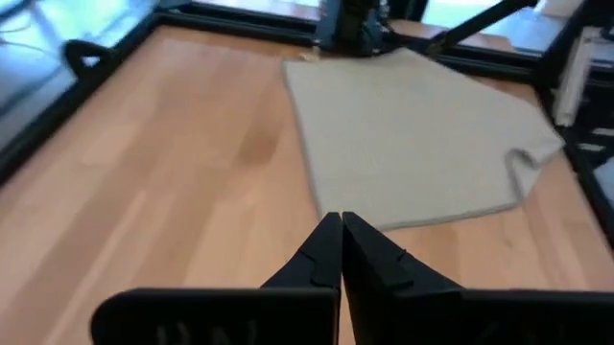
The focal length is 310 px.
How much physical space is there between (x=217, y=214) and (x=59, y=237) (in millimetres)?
160

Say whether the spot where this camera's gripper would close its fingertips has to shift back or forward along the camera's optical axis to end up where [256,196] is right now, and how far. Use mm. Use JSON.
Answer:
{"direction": "forward", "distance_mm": 268}

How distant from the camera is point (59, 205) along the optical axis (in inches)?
13.40

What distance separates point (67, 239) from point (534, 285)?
502 mm

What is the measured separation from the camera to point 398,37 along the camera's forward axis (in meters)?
0.59

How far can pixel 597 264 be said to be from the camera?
1.187 ft

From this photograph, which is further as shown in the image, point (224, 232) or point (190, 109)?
point (190, 109)

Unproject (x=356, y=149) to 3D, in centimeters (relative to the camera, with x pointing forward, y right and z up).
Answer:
(43.9, 6.6, 3.6)

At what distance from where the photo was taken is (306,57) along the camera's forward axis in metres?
0.57

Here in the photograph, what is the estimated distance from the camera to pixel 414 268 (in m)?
0.07

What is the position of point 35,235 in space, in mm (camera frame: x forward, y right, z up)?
(316, -283, -61)

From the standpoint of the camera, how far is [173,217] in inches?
13.69

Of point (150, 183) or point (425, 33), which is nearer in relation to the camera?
point (150, 183)

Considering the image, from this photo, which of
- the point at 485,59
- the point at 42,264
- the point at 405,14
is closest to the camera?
the point at 42,264

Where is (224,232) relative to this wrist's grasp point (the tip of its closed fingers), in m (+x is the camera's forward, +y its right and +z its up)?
(0.234, -0.104, -0.044)

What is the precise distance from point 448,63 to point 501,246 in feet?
1.26

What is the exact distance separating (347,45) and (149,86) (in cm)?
34.4

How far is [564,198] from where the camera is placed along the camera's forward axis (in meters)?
0.42

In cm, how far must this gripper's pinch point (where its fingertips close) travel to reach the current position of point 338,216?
0.9

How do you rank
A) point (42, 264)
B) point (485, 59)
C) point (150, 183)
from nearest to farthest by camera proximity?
point (42, 264)
point (150, 183)
point (485, 59)

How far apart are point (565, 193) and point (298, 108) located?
399mm

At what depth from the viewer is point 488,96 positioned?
549mm

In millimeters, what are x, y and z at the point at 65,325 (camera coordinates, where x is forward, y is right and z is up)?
(270, -215, -132)

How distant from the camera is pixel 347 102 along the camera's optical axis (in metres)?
0.50

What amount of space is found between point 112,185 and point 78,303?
0.14 meters

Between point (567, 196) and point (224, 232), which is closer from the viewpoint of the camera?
point (224, 232)

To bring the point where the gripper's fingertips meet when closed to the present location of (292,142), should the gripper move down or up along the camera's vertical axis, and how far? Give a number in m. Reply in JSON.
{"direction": "up", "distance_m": 0.066}
